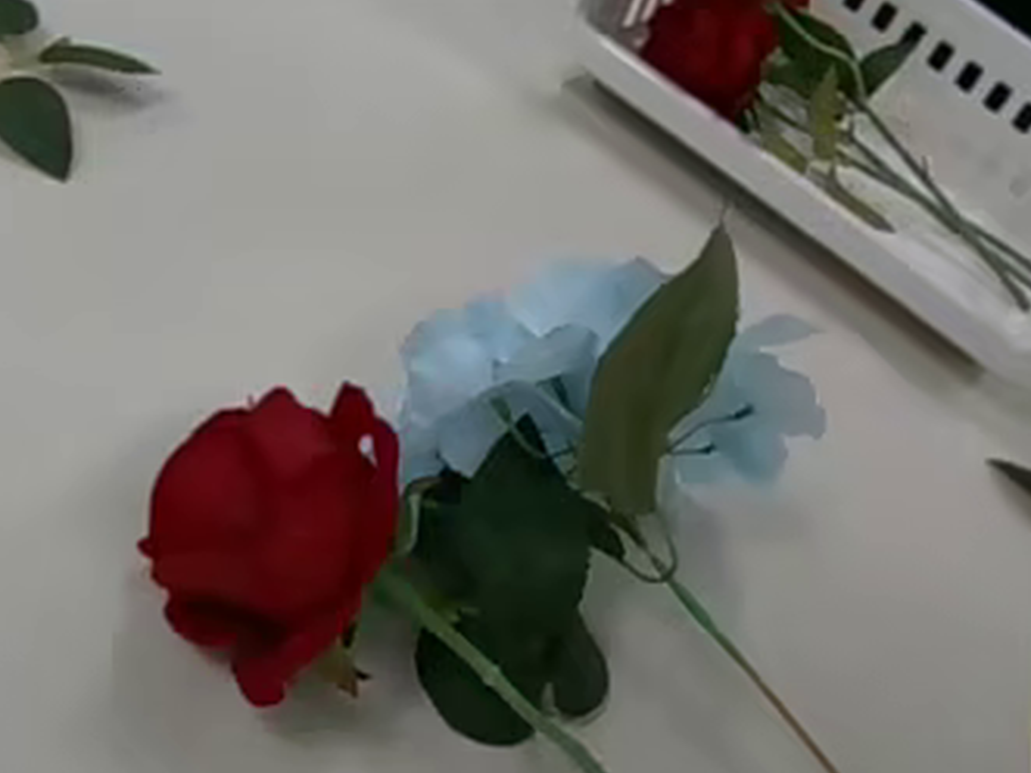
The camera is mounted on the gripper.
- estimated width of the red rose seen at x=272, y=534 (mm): 86
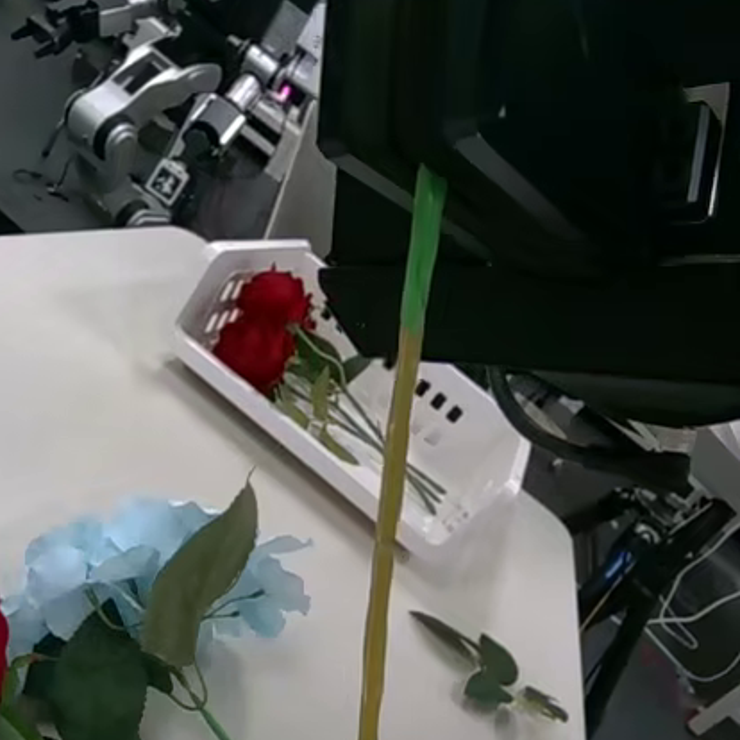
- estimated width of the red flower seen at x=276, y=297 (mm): 48
